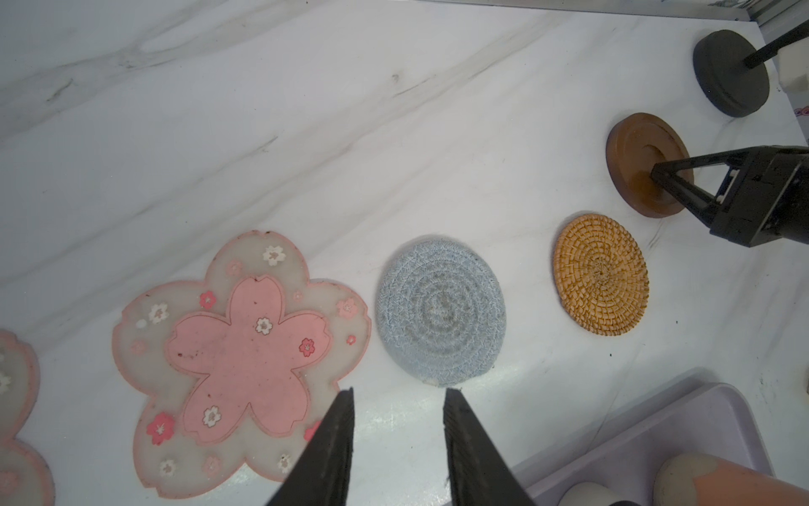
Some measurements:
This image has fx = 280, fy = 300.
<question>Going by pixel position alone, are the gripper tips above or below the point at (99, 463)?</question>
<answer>Above.</answer>
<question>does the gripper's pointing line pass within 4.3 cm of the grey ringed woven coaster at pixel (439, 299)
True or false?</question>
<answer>False.</answer>
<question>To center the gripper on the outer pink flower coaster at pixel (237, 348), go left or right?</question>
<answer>Left.</answer>
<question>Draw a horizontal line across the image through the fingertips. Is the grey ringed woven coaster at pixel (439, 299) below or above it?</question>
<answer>Above.</answer>
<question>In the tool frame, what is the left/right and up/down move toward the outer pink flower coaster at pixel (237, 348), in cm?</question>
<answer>Left 10.7 cm, down 5.2 cm.</answer>
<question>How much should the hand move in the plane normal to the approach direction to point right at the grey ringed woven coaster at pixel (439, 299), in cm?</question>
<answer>Right 3.0 cm, down 4.7 cm.</answer>
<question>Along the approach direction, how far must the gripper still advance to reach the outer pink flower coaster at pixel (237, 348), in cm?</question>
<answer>About 7.5 cm.</answer>
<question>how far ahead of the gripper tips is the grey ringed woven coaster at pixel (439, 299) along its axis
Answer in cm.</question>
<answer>About 11.9 cm.</answer>
